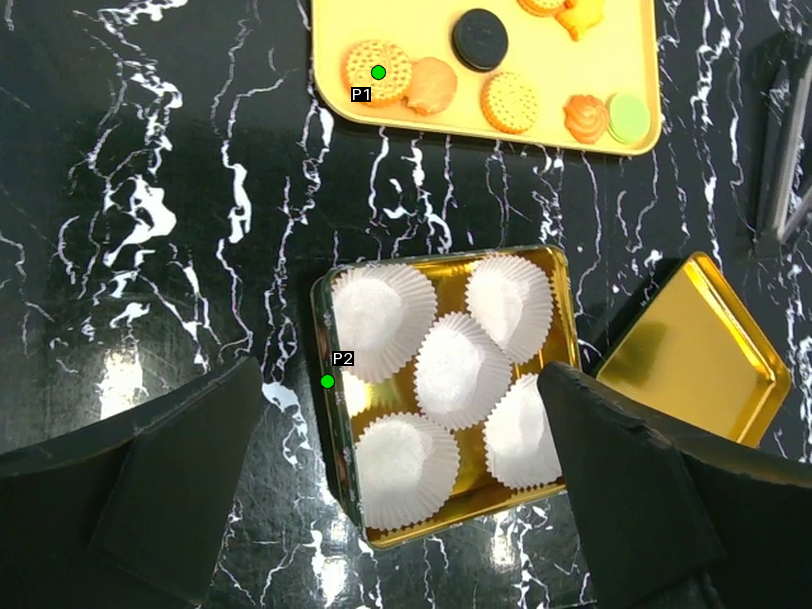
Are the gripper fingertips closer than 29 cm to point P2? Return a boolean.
true

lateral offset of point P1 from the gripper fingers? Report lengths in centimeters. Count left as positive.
+2.0

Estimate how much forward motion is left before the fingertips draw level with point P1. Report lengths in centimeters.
26.4

